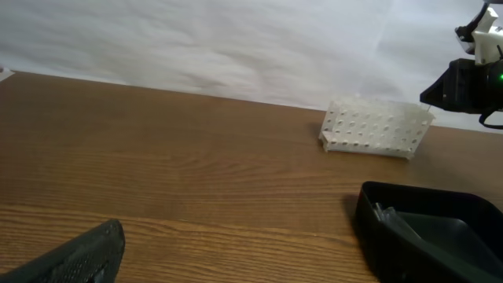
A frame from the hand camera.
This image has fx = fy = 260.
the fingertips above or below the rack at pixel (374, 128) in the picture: below
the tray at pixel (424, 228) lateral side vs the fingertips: right
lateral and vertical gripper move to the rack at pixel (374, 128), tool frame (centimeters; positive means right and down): [21.1, 11.1]
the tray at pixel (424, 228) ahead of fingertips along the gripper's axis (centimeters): 19.8
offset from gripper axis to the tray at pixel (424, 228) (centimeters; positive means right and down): [22.8, 18.3]
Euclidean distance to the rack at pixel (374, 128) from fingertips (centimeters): 44.0
